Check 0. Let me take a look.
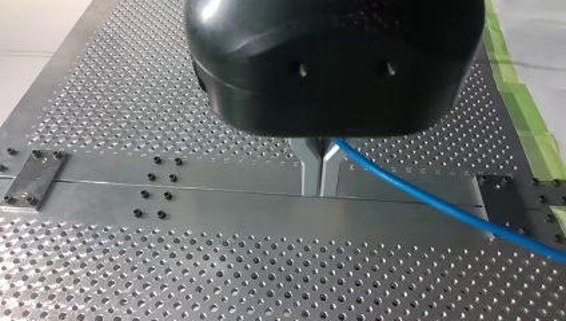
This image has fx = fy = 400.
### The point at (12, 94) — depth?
68.3 centimeters.

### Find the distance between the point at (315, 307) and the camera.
44.7 centimeters.

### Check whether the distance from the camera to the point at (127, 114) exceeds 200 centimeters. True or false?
False.

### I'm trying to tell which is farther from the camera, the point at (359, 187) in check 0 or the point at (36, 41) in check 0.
The point at (36, 41) in check 0.

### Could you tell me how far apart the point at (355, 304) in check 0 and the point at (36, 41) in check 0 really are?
76.3 centimeters.

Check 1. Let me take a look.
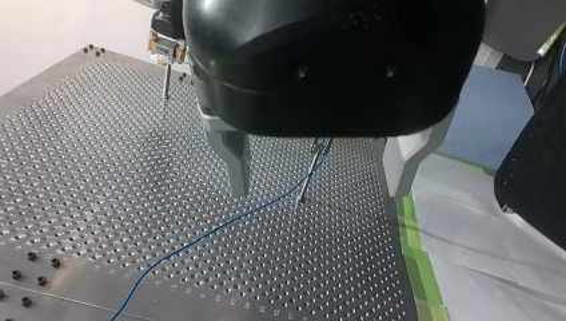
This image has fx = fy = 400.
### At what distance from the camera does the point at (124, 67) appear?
99.8 centimeters.

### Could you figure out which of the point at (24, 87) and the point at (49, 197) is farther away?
The point at (24, 87).

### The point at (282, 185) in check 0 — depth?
55.4 centimeters.

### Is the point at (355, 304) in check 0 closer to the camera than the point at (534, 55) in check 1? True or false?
True.

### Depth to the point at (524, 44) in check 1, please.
138.9 centimeters.

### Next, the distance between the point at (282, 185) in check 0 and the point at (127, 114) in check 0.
28.1 centimeters.

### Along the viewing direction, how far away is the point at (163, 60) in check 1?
85.7 centimeters.

